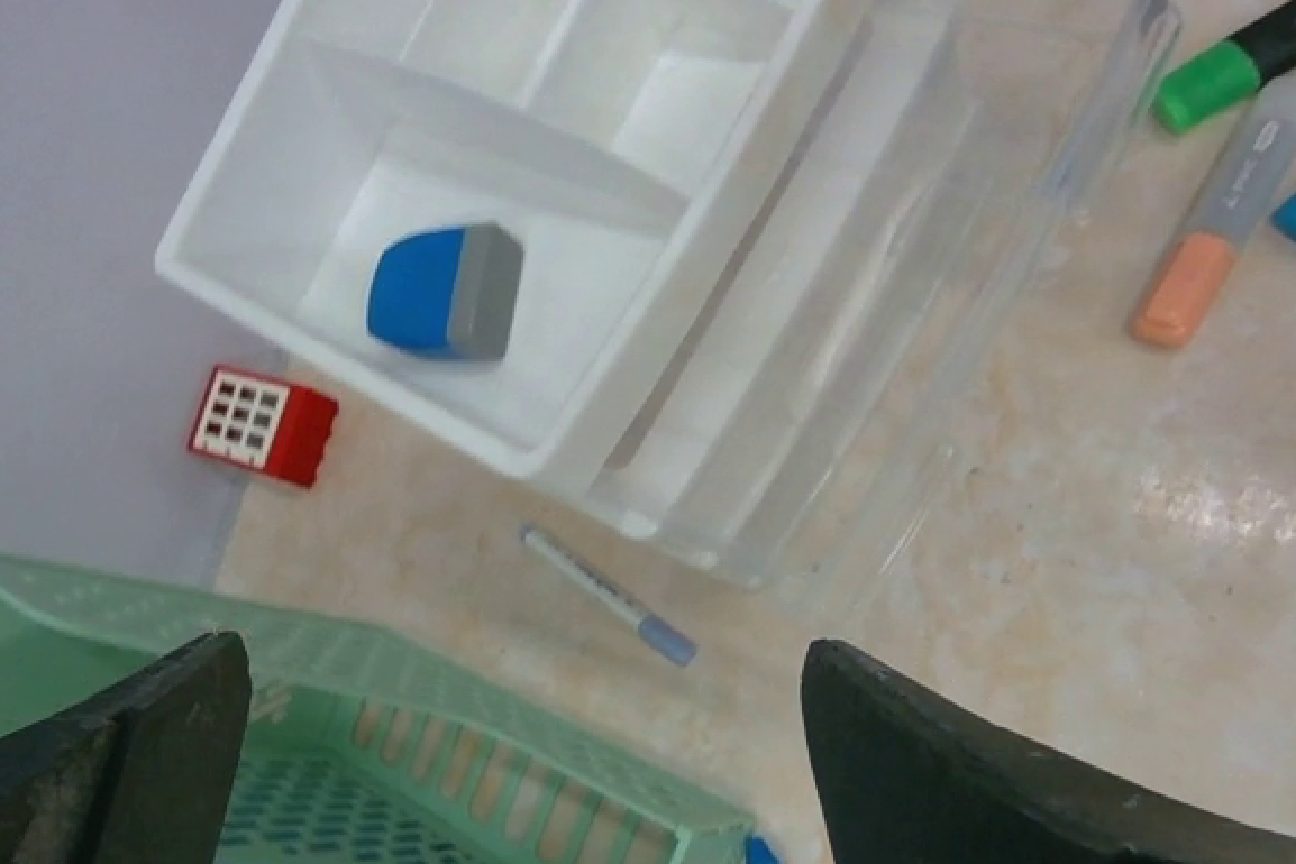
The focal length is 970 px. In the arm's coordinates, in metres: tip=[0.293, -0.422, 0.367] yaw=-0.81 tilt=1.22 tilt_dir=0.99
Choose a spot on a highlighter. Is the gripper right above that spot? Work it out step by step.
Highlighter: at (1258, 155)
Spot straight below the gripper: (921, 768)
Error right in the image ≈ 0.163 m
Error up in the image ≈ 0.242 m
Image right, in the arm's axes = (cos(yaw), sin(yaw)) = (cos(-0.81), sin(-0.81)) = (0.689, -0.724)
Image up, in the arm's axes = (-sin(yaw), cos(yaw)) = (0.724, 0.689)
Move = error right * image right + error up * image up = 0.163 * (0.689, -0.724) + 0.242 * (0.724, 0.689) = (0.288, 0.049) m
Goal = tip + move = (0.293, -0.422) + (0.288, 0.049) = (0.581, -0.373) m
Length of the move = sqrt(0.288^2 + 0.049^2) = 0.292 m
Lined up (within 0.02 m)? 0.292 >= 0.02, so no
